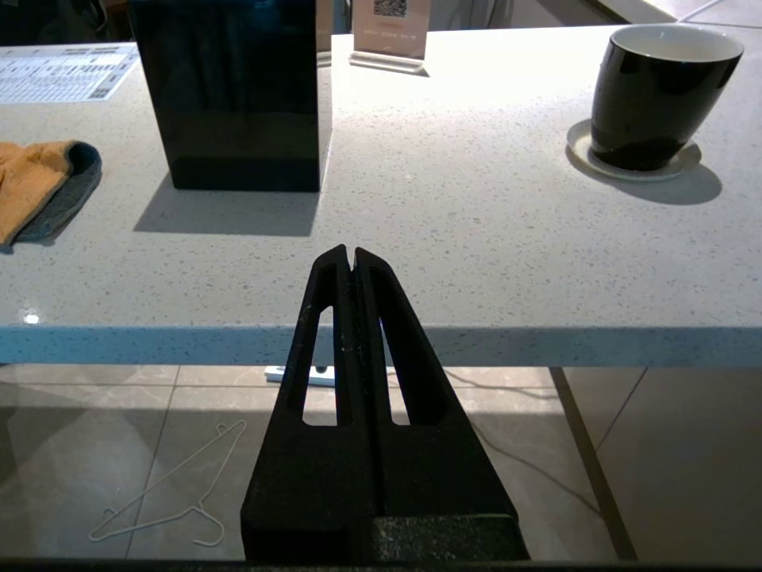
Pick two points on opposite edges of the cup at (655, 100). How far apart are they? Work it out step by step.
True size: about 9.0 cm
Edge pixels: (598, 76), (703, 121)
Apparent size = sqrt((703 - 598)^2 + (121 - 76)^2) = 114 px
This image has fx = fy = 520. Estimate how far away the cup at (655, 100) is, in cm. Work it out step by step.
Distance = focal length * true size / apparent size = 520 * 9.0 / 114 = 41.1 cm
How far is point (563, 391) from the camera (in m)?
1.357
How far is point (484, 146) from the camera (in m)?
0.512
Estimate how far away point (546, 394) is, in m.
1.363
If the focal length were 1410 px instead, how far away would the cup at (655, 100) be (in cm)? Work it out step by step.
Distance = focal length * true size / apparent size = 1410 * 9.0 / 114 = 111.3 cm
